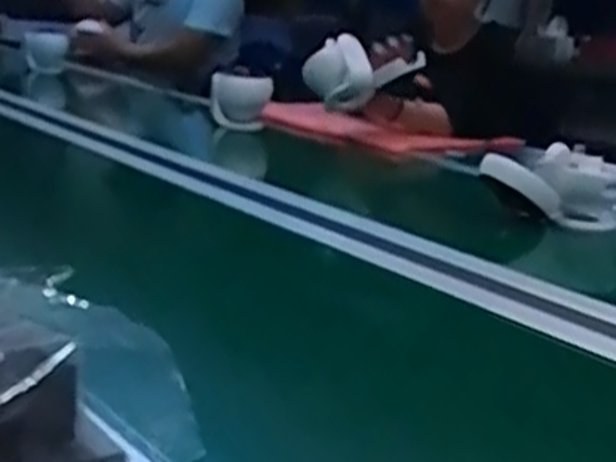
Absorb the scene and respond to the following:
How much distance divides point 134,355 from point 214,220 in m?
0.991

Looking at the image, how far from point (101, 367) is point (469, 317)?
70.3 cm

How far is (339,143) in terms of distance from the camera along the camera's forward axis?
1772mm

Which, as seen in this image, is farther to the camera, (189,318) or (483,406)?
(189,318)

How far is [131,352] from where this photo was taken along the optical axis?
44.5 centimetres

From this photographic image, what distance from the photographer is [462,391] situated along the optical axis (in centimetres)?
107.6

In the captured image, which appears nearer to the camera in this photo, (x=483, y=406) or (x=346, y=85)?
(x=483, y=406)

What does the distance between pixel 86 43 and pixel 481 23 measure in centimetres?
119.5

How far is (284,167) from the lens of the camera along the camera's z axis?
71.23 inches

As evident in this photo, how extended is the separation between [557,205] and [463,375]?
0.845 feet

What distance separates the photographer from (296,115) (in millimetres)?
1749

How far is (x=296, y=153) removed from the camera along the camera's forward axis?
1.795 meters

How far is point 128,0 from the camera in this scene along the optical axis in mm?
2856

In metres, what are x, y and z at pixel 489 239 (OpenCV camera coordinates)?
(0.355, 0.017, 1.839)

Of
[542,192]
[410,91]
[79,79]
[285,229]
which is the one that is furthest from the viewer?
[79,79]

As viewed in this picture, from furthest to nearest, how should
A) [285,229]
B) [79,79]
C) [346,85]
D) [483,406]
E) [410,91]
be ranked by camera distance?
[79,79] → [410,91] → [346,85] → [285,229] → [483,406]

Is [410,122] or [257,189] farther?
[410,122]

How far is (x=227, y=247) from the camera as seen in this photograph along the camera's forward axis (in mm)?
1460

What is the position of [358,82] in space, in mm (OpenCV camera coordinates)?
(82, -241, 1528)

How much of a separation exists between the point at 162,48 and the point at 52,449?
86.44 inches

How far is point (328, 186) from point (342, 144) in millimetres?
97

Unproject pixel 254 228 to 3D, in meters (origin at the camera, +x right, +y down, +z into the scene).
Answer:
(-0.082, -0.005, 1.444)

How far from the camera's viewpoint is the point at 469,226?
72.36 inches
